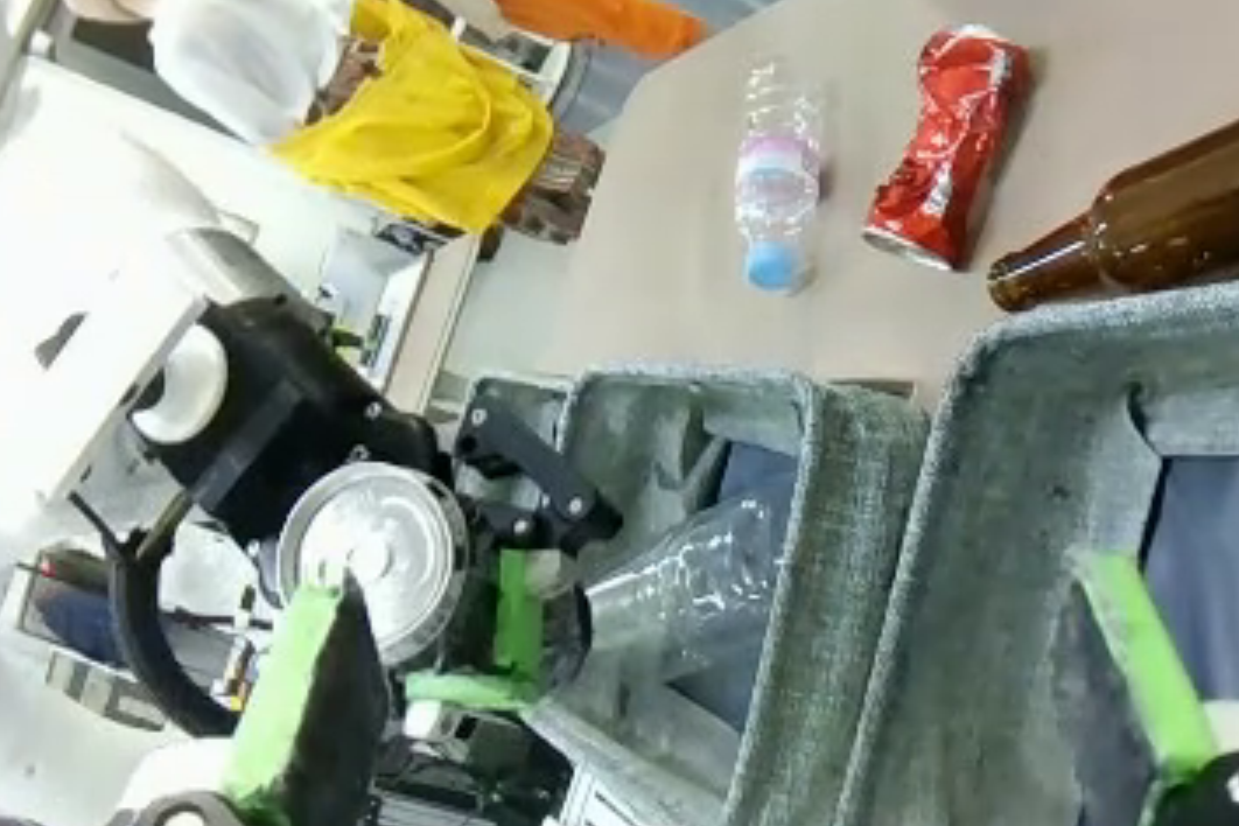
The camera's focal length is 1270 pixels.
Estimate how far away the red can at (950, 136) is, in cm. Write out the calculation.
Physical size ~ 12.6 cm
Endpoints: (910, 255), (987, 30)
Size in the image = sqrt((987 - 910)**2 + (255 - 30)**2) = 238 px
Depth = focal length * physical size / size in the image = 1270 * 12.6 / 238 = 67.2 cm
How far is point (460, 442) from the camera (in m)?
0.41
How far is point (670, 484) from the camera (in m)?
0.80
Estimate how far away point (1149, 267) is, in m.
0.47
